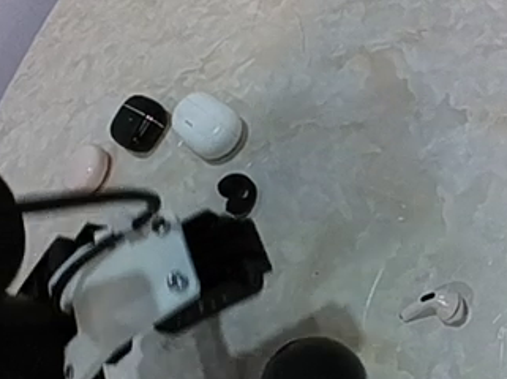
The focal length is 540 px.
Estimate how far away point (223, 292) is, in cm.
20.0
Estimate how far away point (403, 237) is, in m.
0.286
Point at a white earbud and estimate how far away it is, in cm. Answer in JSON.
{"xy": [439, 307], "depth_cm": 25.1}
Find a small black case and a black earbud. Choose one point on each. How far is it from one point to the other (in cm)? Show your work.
Small black case: at (139, 122), depth ≈ 40.5 cm
Black earbud: at (239, 193), depth ≈ 34.3 cm
Gap across the image ≈ 10.8 cm
Depth gap = 40.5 - 34.3 = 6.2 cm
Total distance = √(gap across the image² + depth gap²) = √(10.8² + 6.2²) = 12.5 cm
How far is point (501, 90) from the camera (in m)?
0.285
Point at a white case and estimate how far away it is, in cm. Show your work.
Location: (209, 125)
Edges: (188, 146), (228, 106)
Span in pixels = √((228 - 188)² + (146 - 106)²) = 57 px
Physical span ≈ 3.9 cm
Depth = focal length × physical span / span in pixels = 540 × 3.9 / 57 = 36.9 cm
